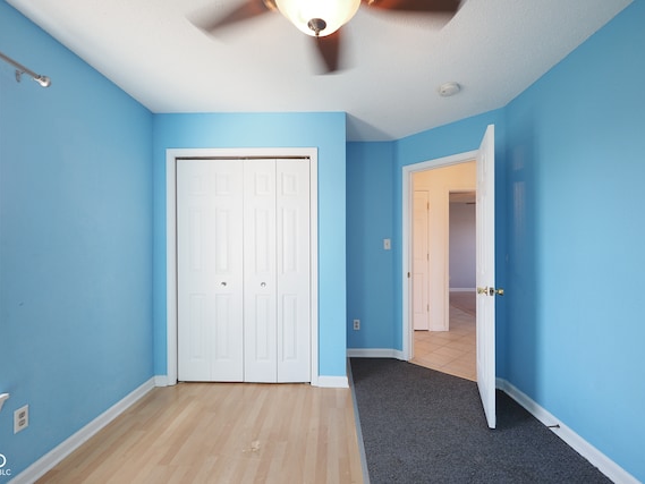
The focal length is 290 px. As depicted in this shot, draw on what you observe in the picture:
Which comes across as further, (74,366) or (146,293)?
(146,293)

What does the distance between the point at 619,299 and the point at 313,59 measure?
86.0 inches

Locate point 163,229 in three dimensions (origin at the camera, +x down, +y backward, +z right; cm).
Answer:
(-11, -263, -142)

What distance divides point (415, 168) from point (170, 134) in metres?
2.42

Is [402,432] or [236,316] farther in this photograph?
[236,316]

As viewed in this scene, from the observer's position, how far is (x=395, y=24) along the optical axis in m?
1.51

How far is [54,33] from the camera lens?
1638 millimetres

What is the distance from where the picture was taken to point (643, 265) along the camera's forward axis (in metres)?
1.41

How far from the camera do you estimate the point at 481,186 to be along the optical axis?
2.30 m

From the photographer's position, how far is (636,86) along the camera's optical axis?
1.43 meters

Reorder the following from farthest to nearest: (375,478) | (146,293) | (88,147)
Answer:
(146,293)
(88,147)
(375,478)

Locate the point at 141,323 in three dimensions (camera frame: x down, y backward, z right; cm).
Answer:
(69, -246, -152)

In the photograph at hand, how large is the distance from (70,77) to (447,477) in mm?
3173

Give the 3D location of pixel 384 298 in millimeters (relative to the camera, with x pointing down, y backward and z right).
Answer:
(648, -3323, 713)

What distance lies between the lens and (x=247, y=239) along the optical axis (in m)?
2.64

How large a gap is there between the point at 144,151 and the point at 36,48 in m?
0.98

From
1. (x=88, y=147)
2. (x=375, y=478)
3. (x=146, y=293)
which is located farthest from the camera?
(x=146, y=293)

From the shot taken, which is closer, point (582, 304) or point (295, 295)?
point (582, 304)

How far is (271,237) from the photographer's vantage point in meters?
2.64

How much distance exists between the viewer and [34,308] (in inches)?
61.8

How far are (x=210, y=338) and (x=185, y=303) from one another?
0.39m

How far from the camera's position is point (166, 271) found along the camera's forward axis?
2.62 meters

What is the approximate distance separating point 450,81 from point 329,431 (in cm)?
257
